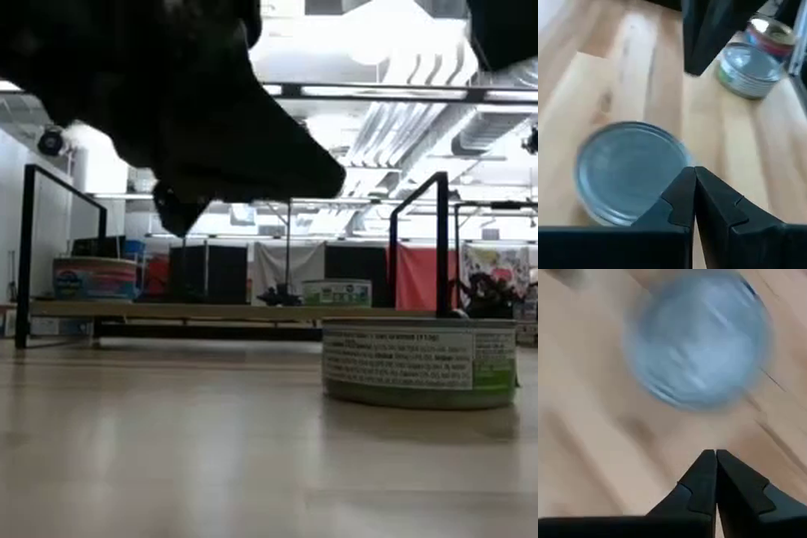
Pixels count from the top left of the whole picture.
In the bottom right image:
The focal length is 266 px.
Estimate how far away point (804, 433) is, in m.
0.171
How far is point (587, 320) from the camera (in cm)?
21.2
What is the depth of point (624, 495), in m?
0.207
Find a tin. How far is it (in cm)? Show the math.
Position in the image: (700, 342)
Opposite edges: (647, 390), (750, 287)
Size in pixels = sqrt((750 - 647)^2 + (390 - 287)^2) = 146 px
True size ≈ 10.1 cm
Depth = focal length * true size / size in pixels = 266 * 10.1 / 146 = 18.4 cm
